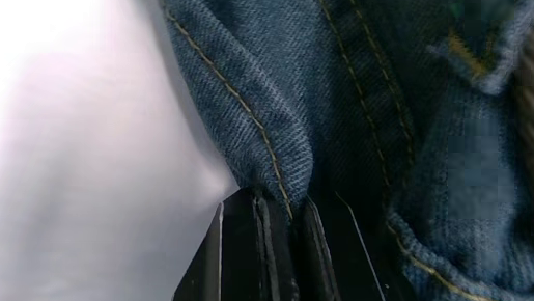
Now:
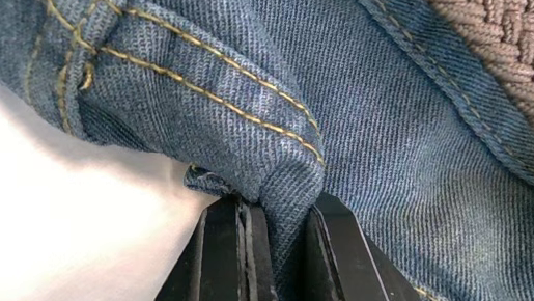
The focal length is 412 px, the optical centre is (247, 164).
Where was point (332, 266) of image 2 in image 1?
on the gripper
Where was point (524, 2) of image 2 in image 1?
out of view
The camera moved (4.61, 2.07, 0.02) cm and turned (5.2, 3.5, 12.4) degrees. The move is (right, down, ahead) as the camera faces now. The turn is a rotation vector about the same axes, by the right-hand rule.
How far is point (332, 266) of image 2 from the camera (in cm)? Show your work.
In image 1: it moves with the camera, so can't triangulate
Estimated depth ≈ 6.8 cm
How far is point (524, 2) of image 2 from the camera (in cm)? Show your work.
In image 1: out of view, so can't triangulate
Estimated depth ≈ 8.4 cm
